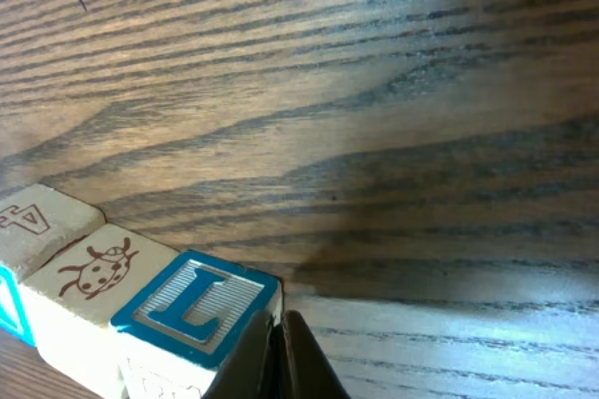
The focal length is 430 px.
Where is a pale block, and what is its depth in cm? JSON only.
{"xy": [4, 242], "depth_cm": 11.3}
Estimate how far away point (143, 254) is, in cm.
11.9
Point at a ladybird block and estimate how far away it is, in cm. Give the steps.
Location: (84, 284)
Edge pixels: (61, 371), (114, 225)
Apparent size = √((114 - 61)² + (371 - 225)²) = 155 px
Actual size ≈ 4.0 cm
Distance = focal length × actual size / apparent size = 430 × 4.0 / 155 = 11.1 cm
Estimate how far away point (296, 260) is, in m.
0.10
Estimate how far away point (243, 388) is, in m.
0.06
